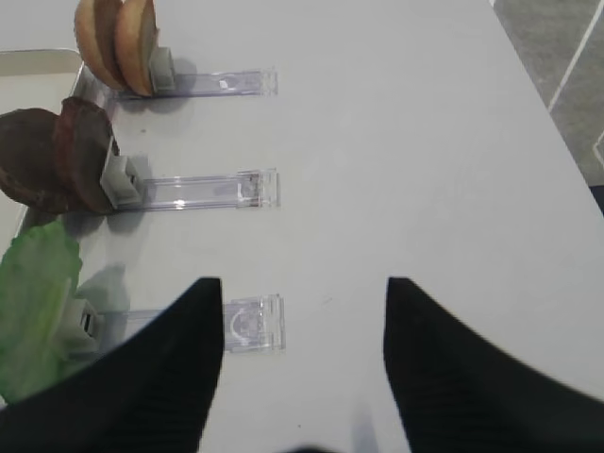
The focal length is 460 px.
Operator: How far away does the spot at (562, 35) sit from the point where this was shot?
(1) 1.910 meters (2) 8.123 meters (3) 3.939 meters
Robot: (1)
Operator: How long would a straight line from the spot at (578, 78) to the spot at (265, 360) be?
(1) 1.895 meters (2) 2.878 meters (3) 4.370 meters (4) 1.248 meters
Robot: (1)
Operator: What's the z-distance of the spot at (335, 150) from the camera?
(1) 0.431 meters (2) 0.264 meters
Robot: (1)
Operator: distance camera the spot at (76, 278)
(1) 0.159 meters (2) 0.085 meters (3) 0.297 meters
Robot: (3)
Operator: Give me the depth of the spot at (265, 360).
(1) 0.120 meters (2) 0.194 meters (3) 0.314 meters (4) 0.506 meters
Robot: (3)
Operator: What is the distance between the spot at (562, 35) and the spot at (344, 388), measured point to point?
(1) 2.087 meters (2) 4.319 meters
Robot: (1)
